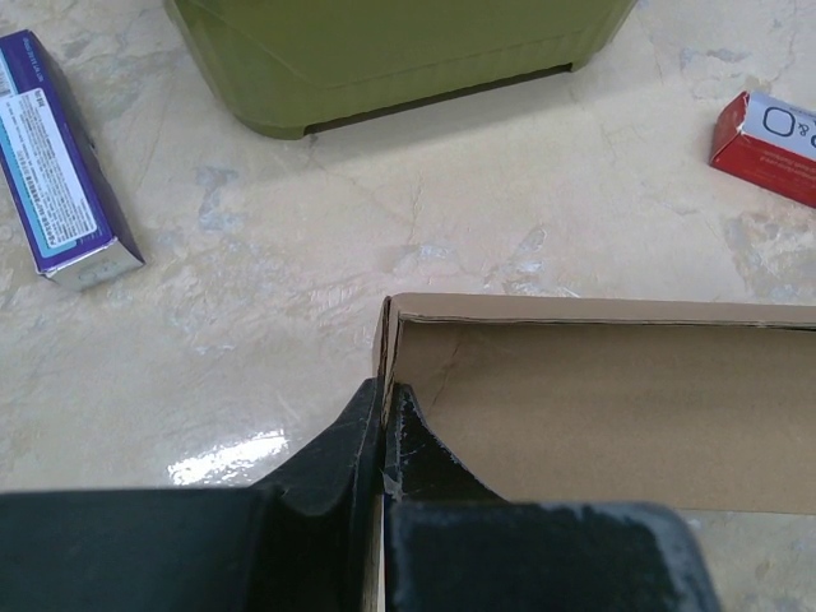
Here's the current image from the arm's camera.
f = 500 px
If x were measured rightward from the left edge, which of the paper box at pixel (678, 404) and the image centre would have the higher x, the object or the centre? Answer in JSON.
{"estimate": "the object"}
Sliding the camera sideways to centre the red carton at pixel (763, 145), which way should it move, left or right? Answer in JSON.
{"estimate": "right"}
